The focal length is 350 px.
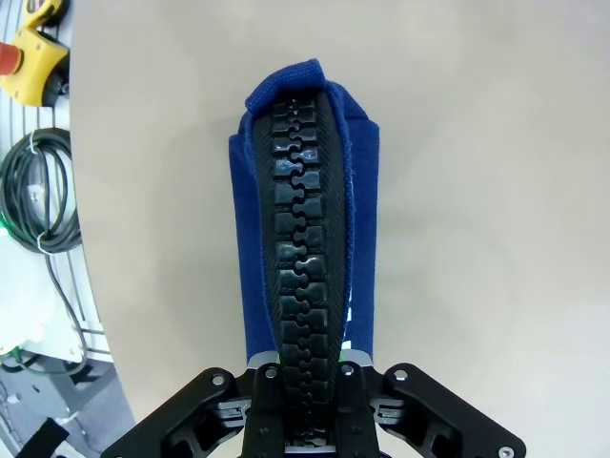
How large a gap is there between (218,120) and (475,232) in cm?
15.9

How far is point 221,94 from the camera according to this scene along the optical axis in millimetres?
176

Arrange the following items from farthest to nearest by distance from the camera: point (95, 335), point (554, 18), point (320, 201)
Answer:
1. point (95, 335)
2. point (554, 18)
3. point (320, 201)

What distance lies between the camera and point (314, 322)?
9.8cm

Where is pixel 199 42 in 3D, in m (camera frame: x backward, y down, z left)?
(-0.169, -0.109, 0.060)

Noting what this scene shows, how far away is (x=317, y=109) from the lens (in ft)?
0.323

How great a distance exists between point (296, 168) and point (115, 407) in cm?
178.8

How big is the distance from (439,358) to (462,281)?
0.182ft

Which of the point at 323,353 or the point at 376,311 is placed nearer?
the point at 323,353

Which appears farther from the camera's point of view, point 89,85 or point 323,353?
point 89,85

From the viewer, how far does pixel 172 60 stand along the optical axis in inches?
6.79

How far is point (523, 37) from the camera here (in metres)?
0.153

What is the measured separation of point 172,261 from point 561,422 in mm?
352

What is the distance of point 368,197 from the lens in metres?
0.150

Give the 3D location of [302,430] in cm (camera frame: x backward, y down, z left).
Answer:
(-10.3, 6.5, 0.1)

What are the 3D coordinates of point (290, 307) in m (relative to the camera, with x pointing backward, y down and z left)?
(-0.098, 0.021, 0.004)

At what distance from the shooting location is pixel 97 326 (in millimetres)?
376

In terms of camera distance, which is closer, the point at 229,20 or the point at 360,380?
the point at 360,380

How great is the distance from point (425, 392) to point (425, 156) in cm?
12.3

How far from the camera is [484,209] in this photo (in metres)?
0.181

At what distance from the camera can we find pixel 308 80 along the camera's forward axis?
103 millimetres

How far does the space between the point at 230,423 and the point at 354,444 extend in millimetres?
51

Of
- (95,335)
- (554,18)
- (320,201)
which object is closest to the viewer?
(320,201)
